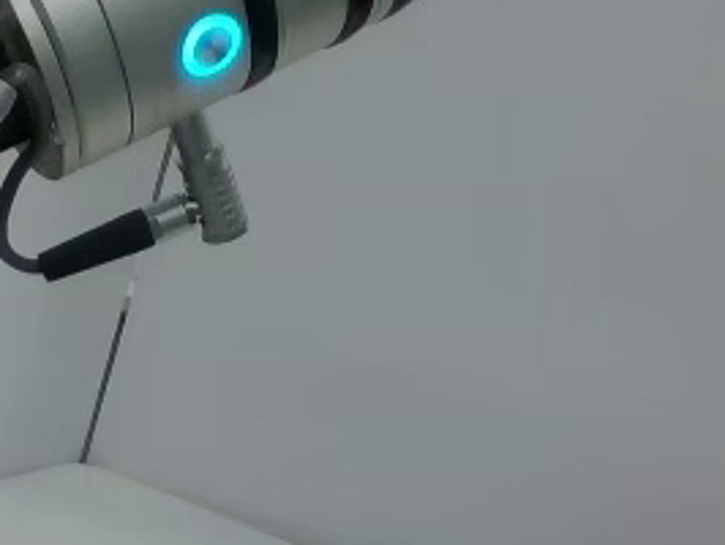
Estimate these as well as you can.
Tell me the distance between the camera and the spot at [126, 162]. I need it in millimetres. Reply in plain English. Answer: Looking through the camera, the spot at [126, 162] is about 919 mm away.
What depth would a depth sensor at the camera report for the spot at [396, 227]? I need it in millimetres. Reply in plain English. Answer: From where the picture was taken, the spot at [396, 227] is about 936 mm away.
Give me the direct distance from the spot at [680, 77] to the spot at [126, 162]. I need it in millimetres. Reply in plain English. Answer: The spot at [680, 77] and the spot at [126, 162] sit about 296 mm from each other.
